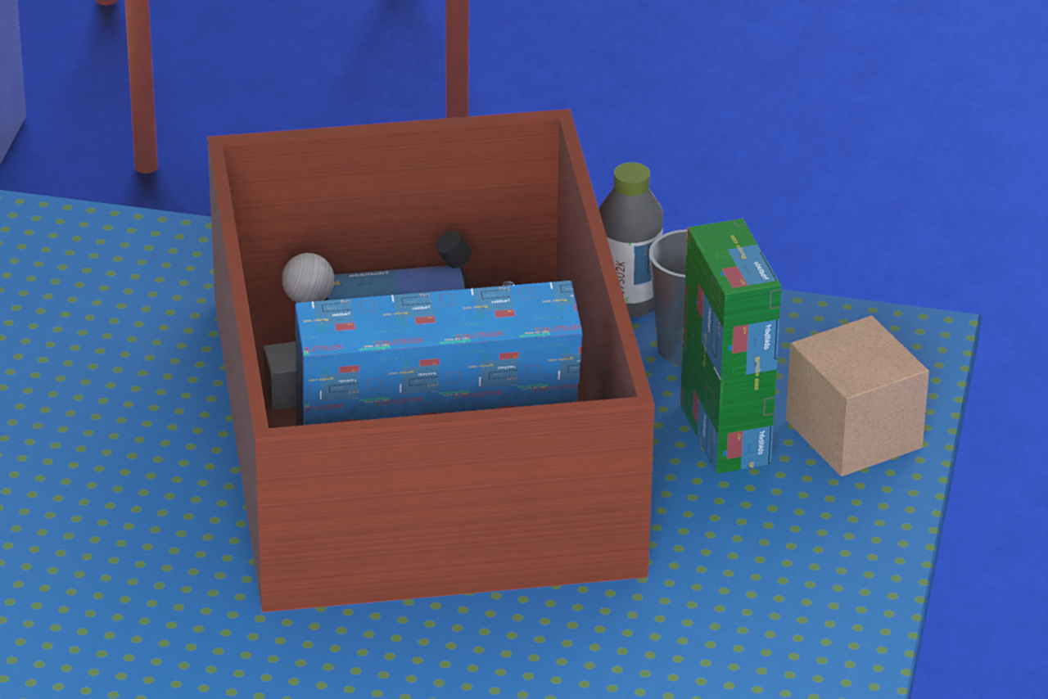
### Estimate how far the bottle located at (633, 233) lies from the ball located at (308, 278) in the physical scene.
0.28 m

### Range to the box located at (856, 395)?
3.23 m

### Checking: how far is the cap located at (453, 249) from my camera right now?
3.36 m

### Which is the closer of the two, the ball located at (308, 278) or the spot at (668, 216)?
the ball located at (308, 278)

